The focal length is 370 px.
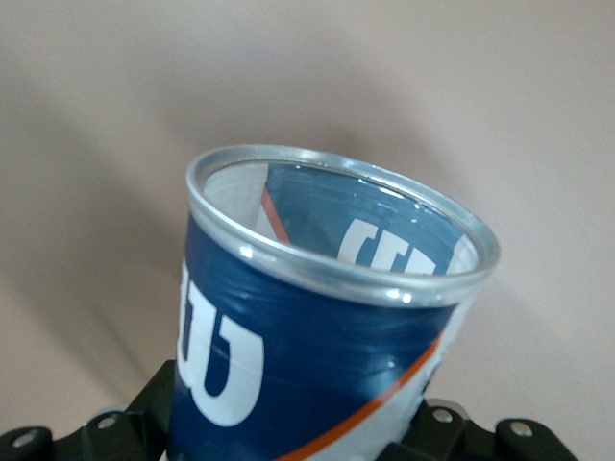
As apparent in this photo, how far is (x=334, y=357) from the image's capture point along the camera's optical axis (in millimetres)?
89

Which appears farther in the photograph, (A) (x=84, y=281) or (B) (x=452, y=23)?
(A) (x=84, y=281)

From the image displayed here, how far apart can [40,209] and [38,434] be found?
169mm

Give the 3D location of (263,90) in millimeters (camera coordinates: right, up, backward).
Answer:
(-23, 71, -187)

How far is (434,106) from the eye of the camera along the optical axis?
0.173 meters

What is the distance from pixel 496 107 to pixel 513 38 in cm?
2.9

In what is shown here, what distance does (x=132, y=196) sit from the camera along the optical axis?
211mm

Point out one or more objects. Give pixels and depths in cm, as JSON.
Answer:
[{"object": "can", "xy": [317, 356], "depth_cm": 8.9}]

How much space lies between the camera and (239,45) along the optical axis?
0.611 ft

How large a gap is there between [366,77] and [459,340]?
0.139 m

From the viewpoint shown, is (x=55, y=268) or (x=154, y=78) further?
(x=55, y=268)

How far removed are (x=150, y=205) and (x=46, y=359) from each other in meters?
0.133

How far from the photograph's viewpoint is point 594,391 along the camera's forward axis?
179 mm

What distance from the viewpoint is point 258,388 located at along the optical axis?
92 millimetres

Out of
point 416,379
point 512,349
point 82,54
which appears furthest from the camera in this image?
point 82,54

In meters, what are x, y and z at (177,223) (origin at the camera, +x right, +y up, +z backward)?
(-0.074, 0.005, -0.208)

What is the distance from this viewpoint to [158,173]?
206 mm

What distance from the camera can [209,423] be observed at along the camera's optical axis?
100 millimetres
